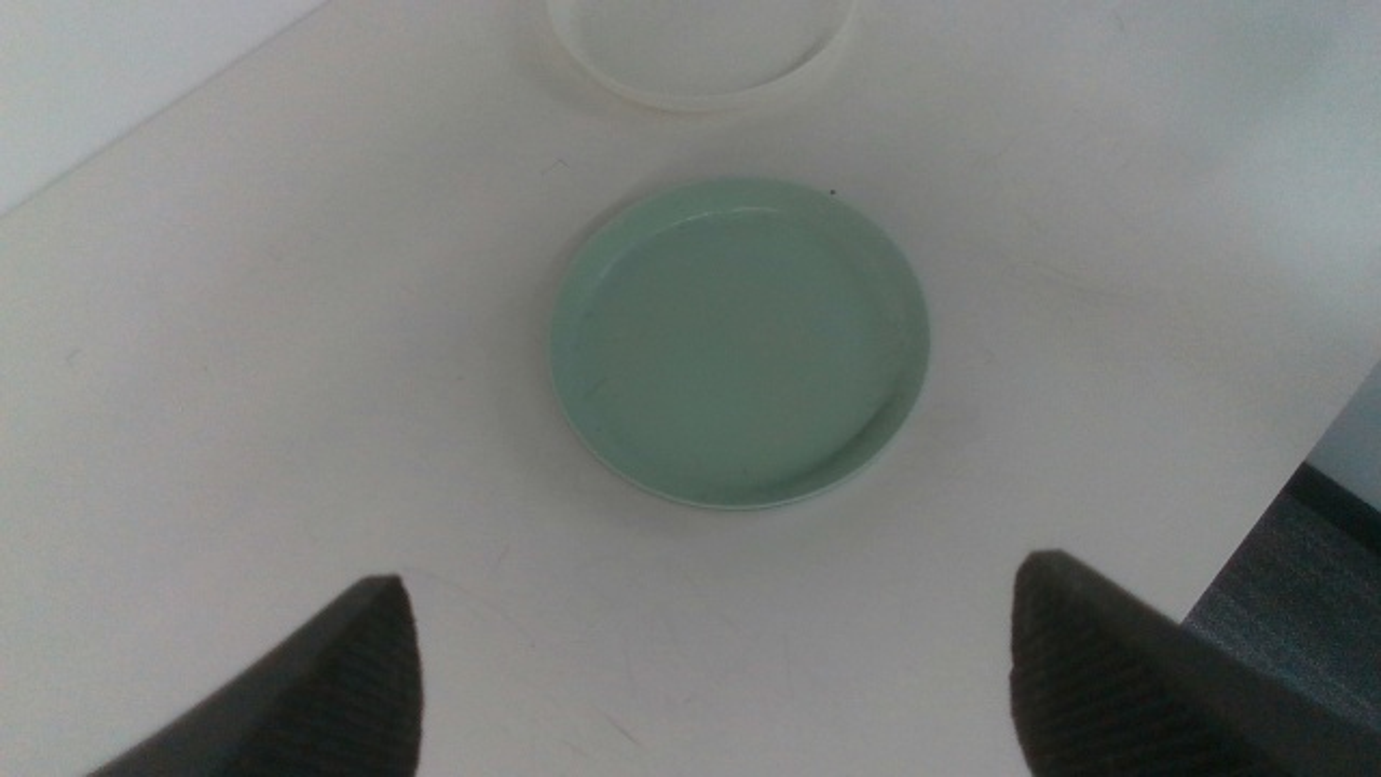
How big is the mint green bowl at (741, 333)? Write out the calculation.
Real size ~ 19.0 cm
Opposite edges: (551, 344), (926, 344)
Size in pixels = 926 - 551 = 375 px
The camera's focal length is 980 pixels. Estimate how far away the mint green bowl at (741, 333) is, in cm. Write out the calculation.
Distance = focal length * real size / size in pixels = 980 * 19.0 / 375 = 49.7 cm
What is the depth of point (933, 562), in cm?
44.5
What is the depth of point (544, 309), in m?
0.531
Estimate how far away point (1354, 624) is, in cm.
119.6
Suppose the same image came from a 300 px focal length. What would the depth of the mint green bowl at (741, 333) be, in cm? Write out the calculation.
Distance = focal length * real size / size in pixels = 300 * 19.0 / 375 = 15.2 cm
